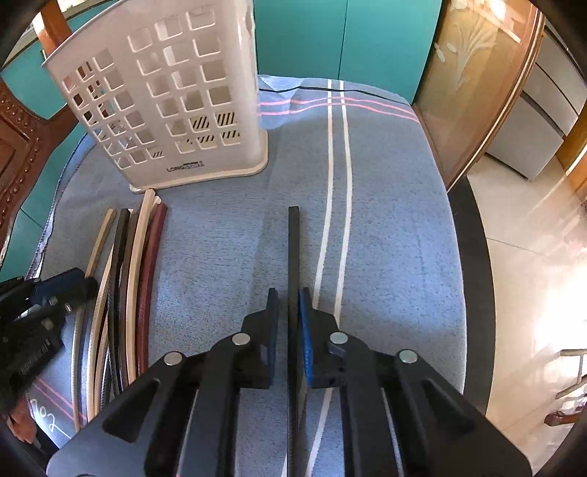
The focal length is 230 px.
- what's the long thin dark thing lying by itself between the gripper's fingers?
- it looks like a black chopstick.
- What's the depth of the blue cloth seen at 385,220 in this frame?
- Around 14.0 centimeters
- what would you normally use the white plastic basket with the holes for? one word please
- storage
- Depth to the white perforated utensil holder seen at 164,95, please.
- Around 9.8 centimeters
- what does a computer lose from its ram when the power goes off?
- everything stored in it
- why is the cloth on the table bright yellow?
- it isn't yellow, the cloth is a greyish blue.
